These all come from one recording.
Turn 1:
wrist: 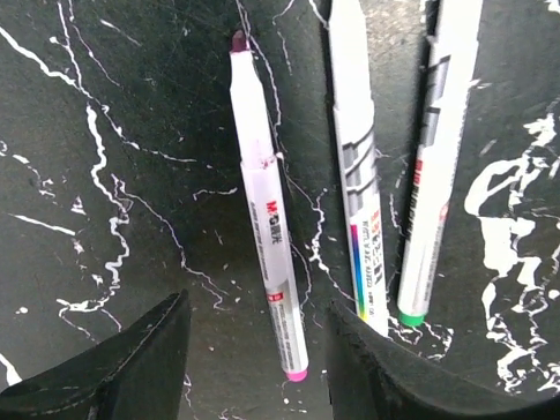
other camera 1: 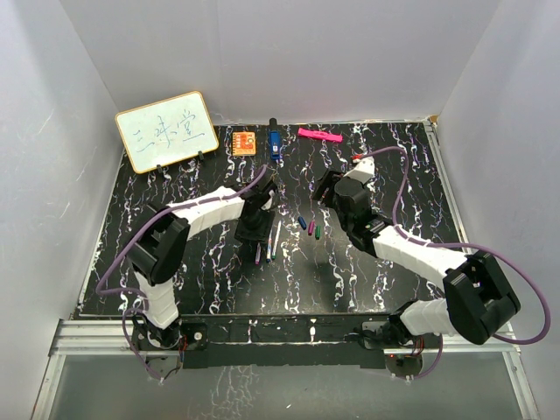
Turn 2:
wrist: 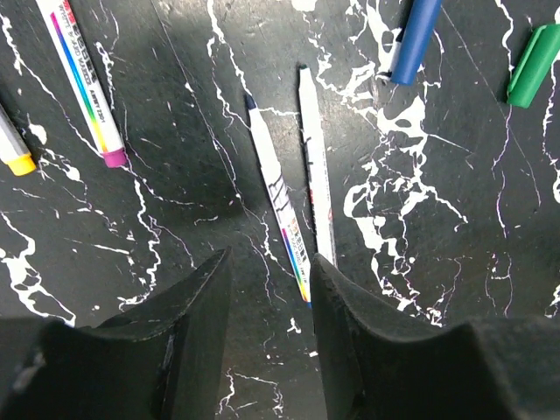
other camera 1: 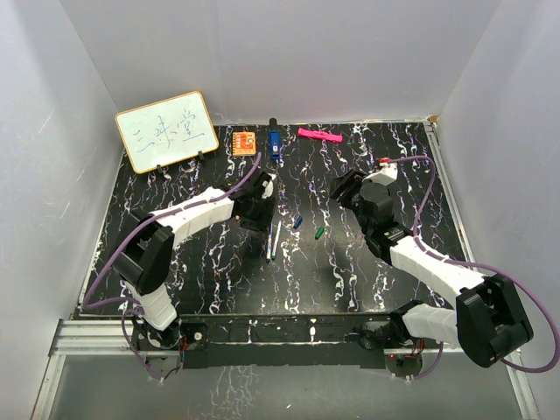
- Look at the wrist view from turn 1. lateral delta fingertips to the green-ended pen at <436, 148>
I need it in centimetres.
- Measured sideways from the fingers, the position of the green-ended pen at <436, 148> is 4.9 centimetres right.
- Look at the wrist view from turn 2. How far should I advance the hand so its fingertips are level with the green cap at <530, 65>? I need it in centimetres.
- For the fingertips to be even with the green cap at <530, 65>, the arm must advance 9.1 centimetres.
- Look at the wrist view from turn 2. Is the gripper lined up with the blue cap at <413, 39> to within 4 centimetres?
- no
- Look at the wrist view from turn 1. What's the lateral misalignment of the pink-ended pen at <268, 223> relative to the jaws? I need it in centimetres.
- Centering the tool tip on the pink-ended pen at <268, 223> calls for a sideways translation of 0.4 centimetres right.
